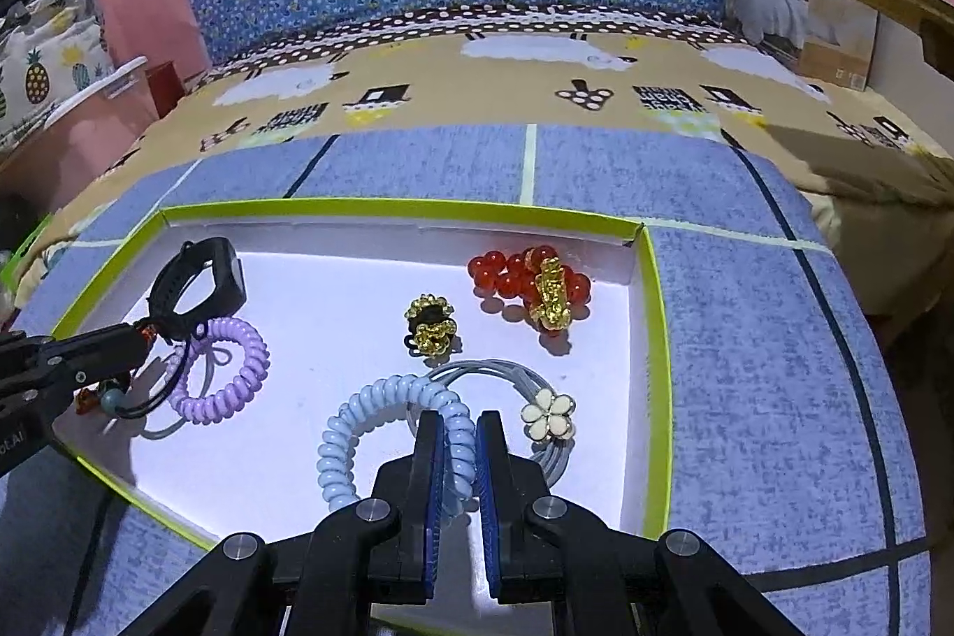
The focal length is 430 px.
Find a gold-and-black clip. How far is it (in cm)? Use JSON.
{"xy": [430, 328], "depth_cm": 15.6}
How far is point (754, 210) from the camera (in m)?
0.204
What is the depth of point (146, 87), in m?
0.845
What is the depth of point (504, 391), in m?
0.149
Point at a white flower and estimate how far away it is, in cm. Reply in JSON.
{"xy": [548, 416], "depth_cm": 12.6}
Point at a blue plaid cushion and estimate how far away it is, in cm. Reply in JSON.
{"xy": [772, 373], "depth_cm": 13.6}
